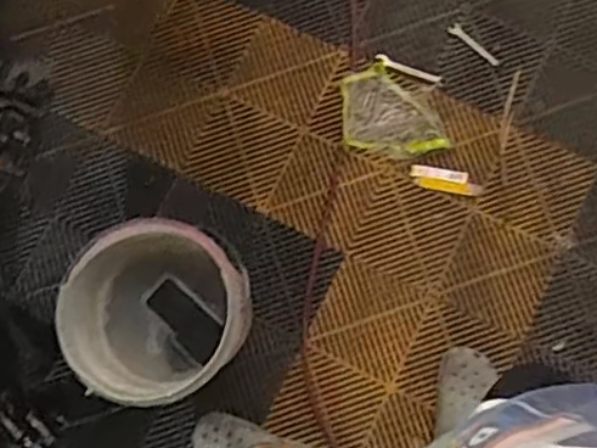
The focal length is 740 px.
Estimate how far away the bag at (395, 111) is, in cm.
157.6
